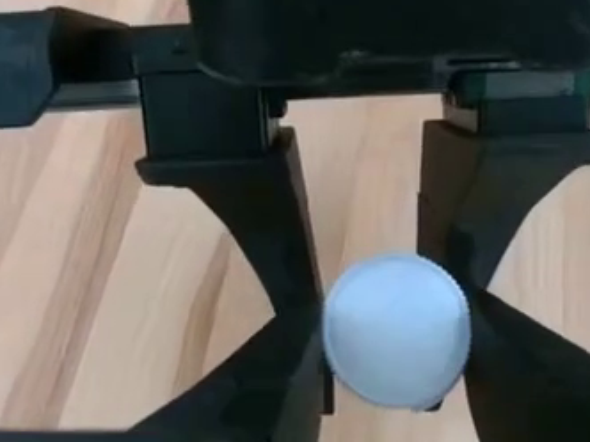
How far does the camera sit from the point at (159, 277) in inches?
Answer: 9.5in.
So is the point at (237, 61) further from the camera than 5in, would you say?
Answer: No.
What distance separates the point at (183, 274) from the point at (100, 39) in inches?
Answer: 5.5in.
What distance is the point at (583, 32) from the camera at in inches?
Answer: 2.1in.
